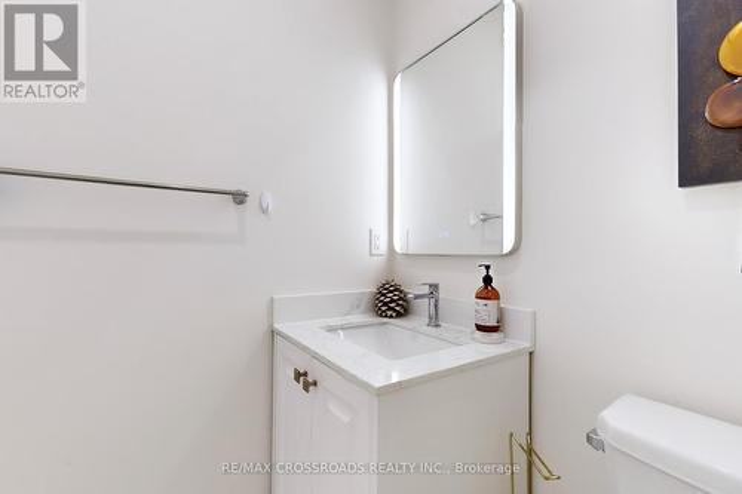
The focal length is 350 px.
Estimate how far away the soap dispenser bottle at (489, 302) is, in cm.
95.4
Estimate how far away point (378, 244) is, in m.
1.398
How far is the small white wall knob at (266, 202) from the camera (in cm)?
116.2
